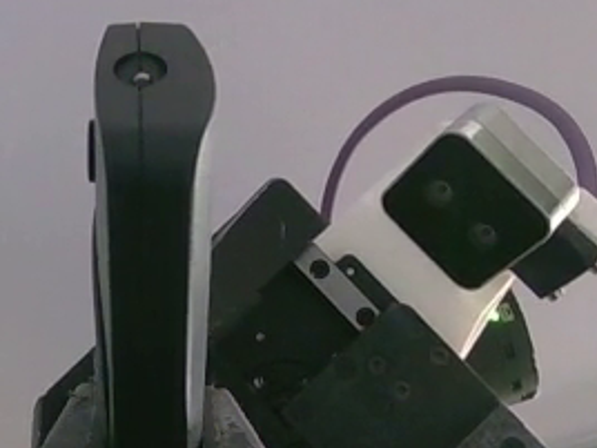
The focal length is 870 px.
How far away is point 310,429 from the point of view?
9.76 inches

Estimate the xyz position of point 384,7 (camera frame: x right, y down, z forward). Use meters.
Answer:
(0.070, -0.184, 0.772)

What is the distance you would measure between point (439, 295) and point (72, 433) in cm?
17.8

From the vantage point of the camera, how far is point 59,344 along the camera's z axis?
0.776 metres

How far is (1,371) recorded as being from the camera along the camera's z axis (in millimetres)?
769

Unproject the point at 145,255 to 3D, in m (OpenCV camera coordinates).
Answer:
(-0.016, 0.003, 0.088)

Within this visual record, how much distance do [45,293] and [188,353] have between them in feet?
2.306

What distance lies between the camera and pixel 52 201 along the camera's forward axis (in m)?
0.743

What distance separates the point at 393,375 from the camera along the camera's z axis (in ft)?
0.834

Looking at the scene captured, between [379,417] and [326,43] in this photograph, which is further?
[326,43]

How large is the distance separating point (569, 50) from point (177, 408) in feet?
2.585

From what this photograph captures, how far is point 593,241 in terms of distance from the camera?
26.3 cm

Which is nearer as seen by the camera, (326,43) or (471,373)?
(471,373)

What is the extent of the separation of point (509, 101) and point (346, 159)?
0.522 feet

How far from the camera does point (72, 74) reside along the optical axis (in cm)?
72.1

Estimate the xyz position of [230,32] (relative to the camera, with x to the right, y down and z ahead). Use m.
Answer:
(-0.059, -0.162, 0.745)

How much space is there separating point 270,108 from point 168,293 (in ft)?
2.258

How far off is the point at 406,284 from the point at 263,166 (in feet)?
1.687

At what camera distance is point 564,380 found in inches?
35.93

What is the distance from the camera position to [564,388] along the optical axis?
3.001 ft
